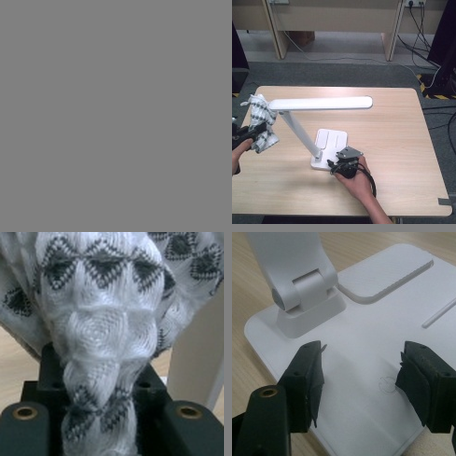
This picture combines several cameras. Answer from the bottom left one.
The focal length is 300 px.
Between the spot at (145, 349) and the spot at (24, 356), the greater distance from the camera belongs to the spot at (24, 356).
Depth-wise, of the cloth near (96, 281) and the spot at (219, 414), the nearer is the cloth near (96, 281).
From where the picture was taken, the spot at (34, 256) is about 73 mm away.
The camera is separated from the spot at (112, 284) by 71 mm.
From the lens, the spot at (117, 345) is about 74 mm away.
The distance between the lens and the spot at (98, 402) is 72 mm.
